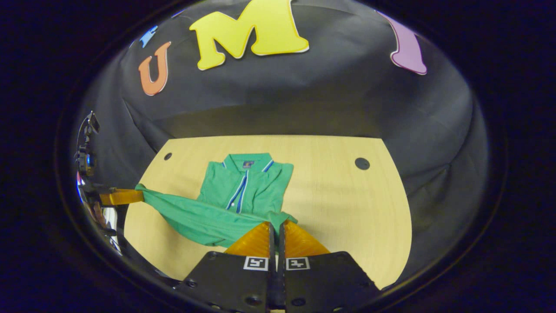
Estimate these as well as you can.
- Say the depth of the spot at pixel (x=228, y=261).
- about 0.069 m
